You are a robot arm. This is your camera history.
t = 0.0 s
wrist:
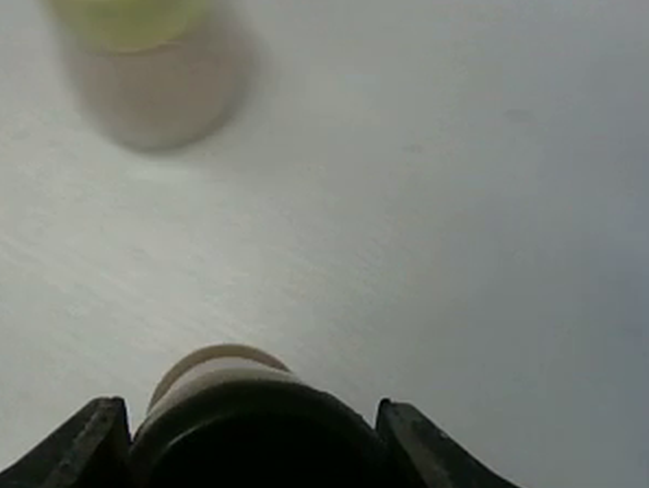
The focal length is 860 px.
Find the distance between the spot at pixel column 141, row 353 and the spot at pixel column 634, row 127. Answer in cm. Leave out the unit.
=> 19.2
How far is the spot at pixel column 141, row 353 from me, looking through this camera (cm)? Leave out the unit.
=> 29.0
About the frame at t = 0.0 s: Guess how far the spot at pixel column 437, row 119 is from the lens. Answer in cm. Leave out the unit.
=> 31.3
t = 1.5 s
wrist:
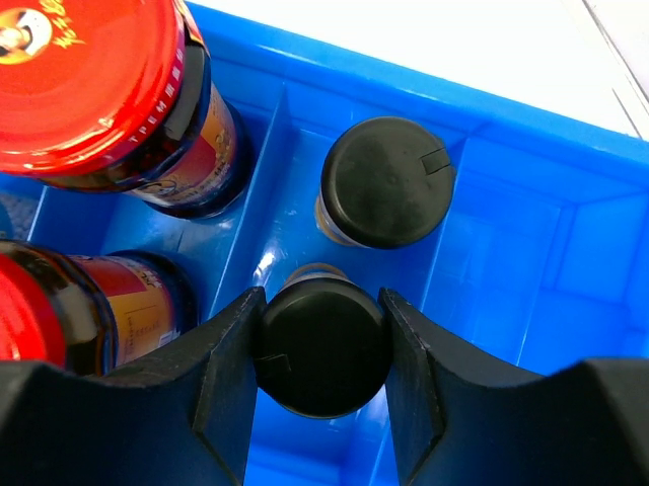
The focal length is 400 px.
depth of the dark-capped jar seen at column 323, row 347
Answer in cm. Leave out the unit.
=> 10.9
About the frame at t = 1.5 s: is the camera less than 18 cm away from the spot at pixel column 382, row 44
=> No.
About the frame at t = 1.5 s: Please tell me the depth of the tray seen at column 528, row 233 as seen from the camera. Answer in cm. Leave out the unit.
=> 22.7
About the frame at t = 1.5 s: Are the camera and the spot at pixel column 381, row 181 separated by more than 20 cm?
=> No.
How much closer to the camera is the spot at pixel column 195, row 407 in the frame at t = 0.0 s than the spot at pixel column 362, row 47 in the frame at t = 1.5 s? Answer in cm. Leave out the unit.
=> 11.9
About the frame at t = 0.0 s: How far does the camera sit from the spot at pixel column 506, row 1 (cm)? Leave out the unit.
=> 32.3
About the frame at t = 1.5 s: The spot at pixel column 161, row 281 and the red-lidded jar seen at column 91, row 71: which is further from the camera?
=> spot at pixel column 161, row 281
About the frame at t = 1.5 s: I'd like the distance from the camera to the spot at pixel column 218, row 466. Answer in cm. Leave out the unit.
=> 8.8
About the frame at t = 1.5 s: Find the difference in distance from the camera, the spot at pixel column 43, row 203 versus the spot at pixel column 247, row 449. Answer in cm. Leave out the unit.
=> 4.7
